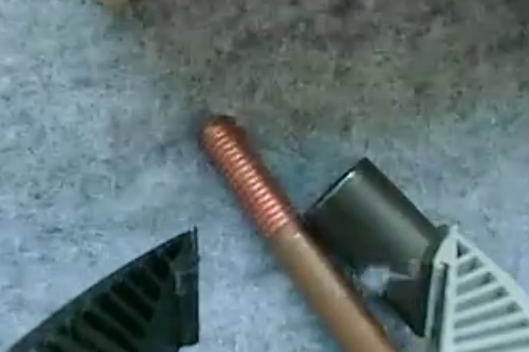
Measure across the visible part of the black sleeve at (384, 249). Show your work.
True size ≈ 1.6 cm
Edges: (363, 273), (420, 211)
Size in pixels = √((420 - 363)² + (273 - 211)²) = 84 px
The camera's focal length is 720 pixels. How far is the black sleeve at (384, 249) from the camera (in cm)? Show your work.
Distance = focal length × true size / size in pixels = 720 × 1.6 / 84 = 13.7 cm
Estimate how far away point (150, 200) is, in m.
0.149
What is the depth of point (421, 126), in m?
0.146
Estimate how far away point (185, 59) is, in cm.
15.0
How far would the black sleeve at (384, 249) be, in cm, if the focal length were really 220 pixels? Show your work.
Distance = focal length × true size / size in pixels = 220 × 1.6 / 84 = 4.2 cm
